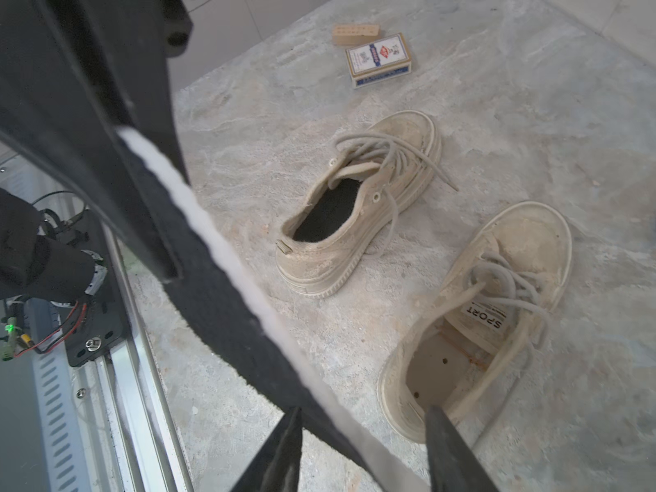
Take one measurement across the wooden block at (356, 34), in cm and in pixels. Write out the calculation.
Real size ≈ 7.9 cm
Opposite edges: (332, 36), (380, 34)
Size in the image = √((380 - 332)² + (36 - 34)²) = 48 px
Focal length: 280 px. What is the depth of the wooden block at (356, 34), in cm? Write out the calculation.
Distance from the camera = focal length × real size / size in the image = 280 × 7.9 / 48 = 46.1 cm
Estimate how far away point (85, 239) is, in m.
0.38
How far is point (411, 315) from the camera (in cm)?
30.2
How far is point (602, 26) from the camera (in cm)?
39.9
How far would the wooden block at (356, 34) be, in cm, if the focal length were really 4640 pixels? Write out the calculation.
Distance from the camera = focal length × real size / size in the image = 4640 × 7.9 / 48 = 763.7 cm
